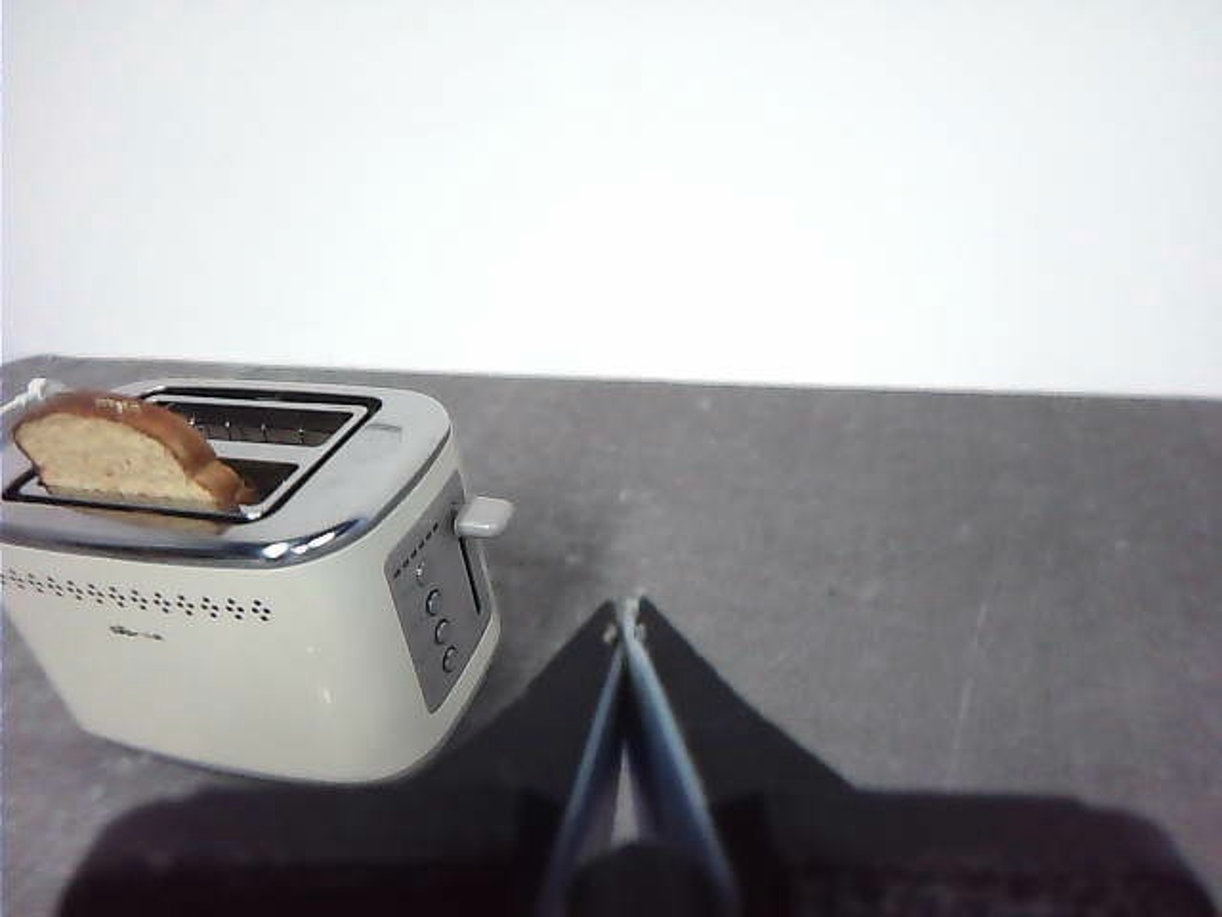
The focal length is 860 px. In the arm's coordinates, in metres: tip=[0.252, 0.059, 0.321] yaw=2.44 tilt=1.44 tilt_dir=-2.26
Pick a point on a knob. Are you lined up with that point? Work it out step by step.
Knob: at (482, 512)
Where the gripper would land if it went straight down: below the picture
Gap right in the picture: about -0.085 m
Gap up in the picture: about 0.295 m
Picture right, in the arm's axes = (cos(yaw), sin(yaw)) = (cos(2.44), sin(2.44)) = (-0.764, 0.645)
Picture up, in the arm's axes = (-sin(yaw), cos(yaw)) = (-0.645, -0.764)
Move = gap right * picture right + gap up * picture up = -0.085 * (-0.764, 0.645) + 0.295 * (-0.645, -0.764) = (-0.125, -0.280) m
Goal = tip + move = (0.252, 0.059) + (-0.125, -0.280) = (0.127, -0.221) m
Length of the move = sqrt((-0.125)^2 + (-0.280)^2) = 0.307 m
Lined up (within 0.02 m)? 0.307 >= 0.02, so no
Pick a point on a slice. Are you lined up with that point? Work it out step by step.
Slice: at (126, 453)
Where the gripper would land if it went straight down: below the picture
Gap right in the picture: about -0.236 m
Gap up in the picture: about 0.258 m
Picture right, in the arm's axes = (cos(yaw), sin(yaw)) = (cos(2.44), sin(2.44)) = (-0.764, 0.645)
Picture up, in the arm's axes = (-sin(yaw), cos(yaw)) = (-0.645, -0.764)
Move = gap right * picture right + gap up * picture up = -0.236 * (-0.764, 0.645) + 0.258 * (-0.645, -0.764) = (0.014, -0.349) m
Goal = tip + move = (0.252, 0.059) + (0.014, -0.349) = (0.266, -0.290) m
Length of the move = sqrt(0.014^2 + (-0.349)^2) = 0.349 m
Lined up (within 0.02 m)? 0.349 >= 0.02, so no
